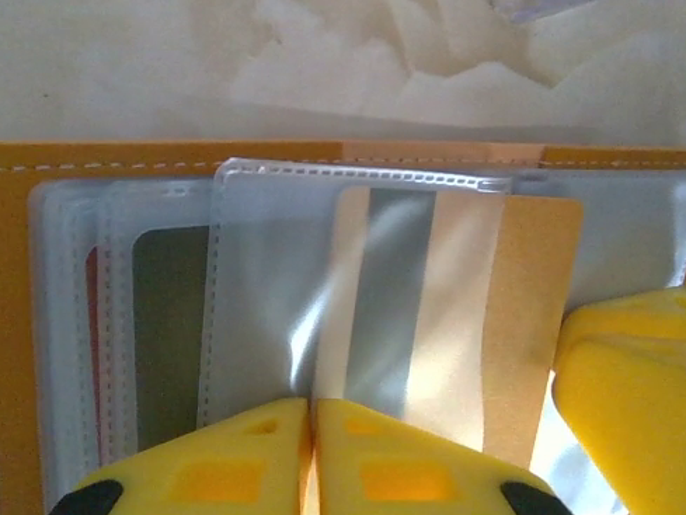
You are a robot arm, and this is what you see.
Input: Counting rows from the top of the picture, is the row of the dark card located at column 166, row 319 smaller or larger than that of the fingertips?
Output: smaller
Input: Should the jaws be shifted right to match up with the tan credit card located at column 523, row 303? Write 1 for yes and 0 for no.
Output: 1
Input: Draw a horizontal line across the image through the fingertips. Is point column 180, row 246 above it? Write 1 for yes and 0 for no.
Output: 1
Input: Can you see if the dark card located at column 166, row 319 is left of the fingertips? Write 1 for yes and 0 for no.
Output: 1
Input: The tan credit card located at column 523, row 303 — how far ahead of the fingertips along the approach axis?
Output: 2.0 cm
